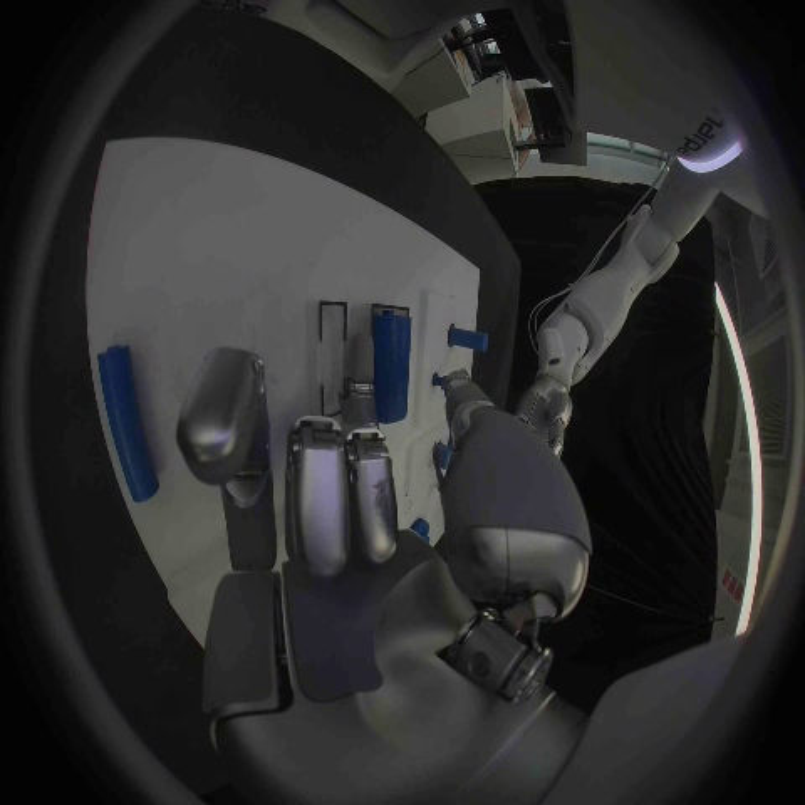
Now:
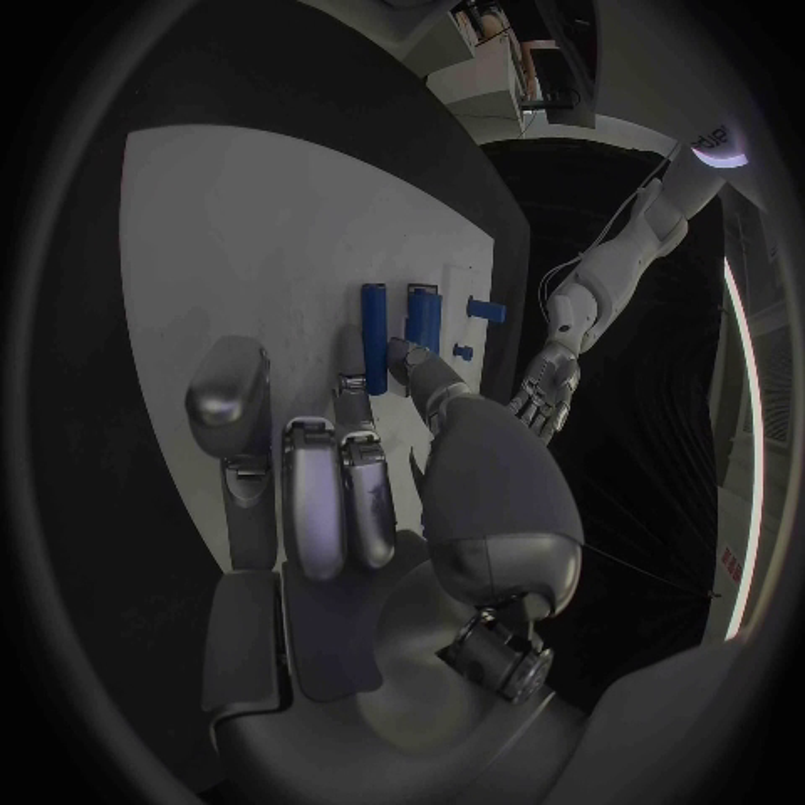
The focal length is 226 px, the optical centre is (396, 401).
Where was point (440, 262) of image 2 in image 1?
[417, 287]
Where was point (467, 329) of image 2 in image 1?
[448, 359]
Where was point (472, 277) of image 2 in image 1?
[453, 305]
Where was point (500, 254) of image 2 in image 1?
[487, 285]
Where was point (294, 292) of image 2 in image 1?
[252, 306]
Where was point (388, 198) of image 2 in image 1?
[360, 218]
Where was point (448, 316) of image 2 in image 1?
[426, 343]
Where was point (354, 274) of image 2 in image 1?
[319, 292]
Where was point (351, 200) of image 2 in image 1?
[319, 217]
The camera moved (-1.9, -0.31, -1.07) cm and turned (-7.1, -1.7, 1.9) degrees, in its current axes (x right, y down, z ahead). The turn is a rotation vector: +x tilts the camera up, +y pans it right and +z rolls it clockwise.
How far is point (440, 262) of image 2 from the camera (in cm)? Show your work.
Match in image 1: (417, 287)
Lens distortion: too large to triangulate
Depth ≈ 19.8 cm
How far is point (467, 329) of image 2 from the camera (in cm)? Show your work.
Match in image 1: (448, 359)
Lens distortion: too large to triangulate
Depth ≈ 26.8 cm
